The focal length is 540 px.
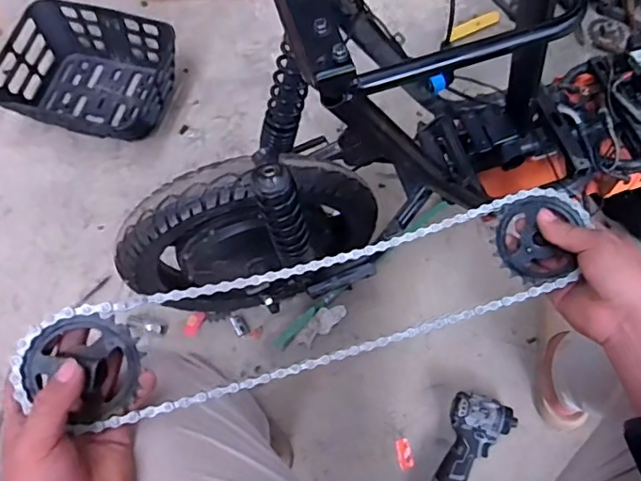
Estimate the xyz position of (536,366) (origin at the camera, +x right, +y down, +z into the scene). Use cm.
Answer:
(38.9, 22.6, 90.6)

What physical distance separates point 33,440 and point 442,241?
29.97 inches

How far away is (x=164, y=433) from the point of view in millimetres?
441

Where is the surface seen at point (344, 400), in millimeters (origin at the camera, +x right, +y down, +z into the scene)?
(44, 280, 926)

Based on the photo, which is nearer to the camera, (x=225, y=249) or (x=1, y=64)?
(x=225, y=249)

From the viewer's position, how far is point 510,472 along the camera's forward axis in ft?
2.82

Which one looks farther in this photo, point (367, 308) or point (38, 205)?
point (38, 205)

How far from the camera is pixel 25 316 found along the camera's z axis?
3.407ft

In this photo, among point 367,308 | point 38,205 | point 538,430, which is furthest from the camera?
point 38,205

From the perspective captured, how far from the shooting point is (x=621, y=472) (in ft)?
1.32

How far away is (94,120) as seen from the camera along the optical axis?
1.18 m

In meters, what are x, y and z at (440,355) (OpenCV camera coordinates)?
(0.221, 0.209, 0.944)

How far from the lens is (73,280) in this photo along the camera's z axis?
1.06 metres

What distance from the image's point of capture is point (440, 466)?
0.85 m

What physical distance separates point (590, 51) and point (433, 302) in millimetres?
659

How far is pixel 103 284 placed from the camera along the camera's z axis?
1.06 metres

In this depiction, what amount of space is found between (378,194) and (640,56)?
521 mm

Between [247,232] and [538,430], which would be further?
[538,430]

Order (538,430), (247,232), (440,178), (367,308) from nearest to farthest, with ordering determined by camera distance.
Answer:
(440,178) < (247,232) < (538,430) < (367,308)

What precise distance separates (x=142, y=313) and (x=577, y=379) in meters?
0.73

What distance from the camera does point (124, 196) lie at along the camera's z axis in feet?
3.64

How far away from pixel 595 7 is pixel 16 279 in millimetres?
1287

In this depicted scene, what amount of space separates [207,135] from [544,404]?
2.751ft
